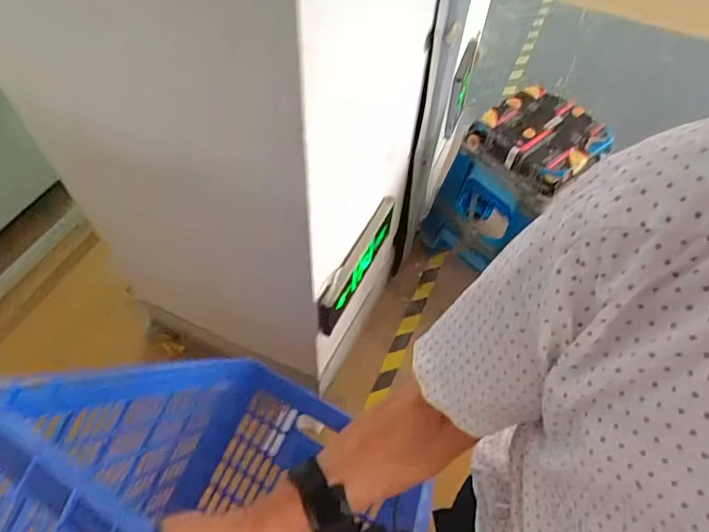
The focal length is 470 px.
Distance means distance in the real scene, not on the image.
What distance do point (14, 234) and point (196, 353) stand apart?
3.063 ft

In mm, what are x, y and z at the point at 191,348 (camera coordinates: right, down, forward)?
(-559, 281, 1624)

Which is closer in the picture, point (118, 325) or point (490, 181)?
point (490, 181)

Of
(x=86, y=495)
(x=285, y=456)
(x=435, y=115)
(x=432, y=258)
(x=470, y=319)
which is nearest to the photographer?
(x=470, y=319)

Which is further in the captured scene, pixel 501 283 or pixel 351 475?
pixel 351 475

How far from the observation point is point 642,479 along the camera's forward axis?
0.732ft

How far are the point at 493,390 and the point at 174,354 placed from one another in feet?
4.90

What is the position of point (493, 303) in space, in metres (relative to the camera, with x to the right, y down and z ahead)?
(0.090, 0.024, 0.307)

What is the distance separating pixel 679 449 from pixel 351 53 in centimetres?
95.2

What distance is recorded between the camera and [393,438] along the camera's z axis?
409 mm

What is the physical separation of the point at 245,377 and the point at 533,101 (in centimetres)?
108.1

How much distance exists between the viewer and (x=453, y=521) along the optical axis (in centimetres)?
63.3

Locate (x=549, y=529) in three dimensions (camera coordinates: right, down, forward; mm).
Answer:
(142, 192, 345)

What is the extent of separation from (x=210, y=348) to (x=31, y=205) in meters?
0.93

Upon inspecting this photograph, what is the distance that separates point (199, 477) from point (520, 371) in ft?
3.28

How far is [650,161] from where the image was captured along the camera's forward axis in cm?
22.4

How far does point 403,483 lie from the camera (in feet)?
1.38

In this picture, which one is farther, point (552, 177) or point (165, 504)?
point (552, 177)

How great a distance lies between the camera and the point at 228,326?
4.525 feet

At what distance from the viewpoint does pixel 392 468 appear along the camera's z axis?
412mm

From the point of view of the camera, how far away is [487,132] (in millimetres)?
1322

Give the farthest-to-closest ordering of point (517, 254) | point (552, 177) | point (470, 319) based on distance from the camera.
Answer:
point (552, 177)
point (470, 319)
point (517, 254)

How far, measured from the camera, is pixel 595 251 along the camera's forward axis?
0.23m
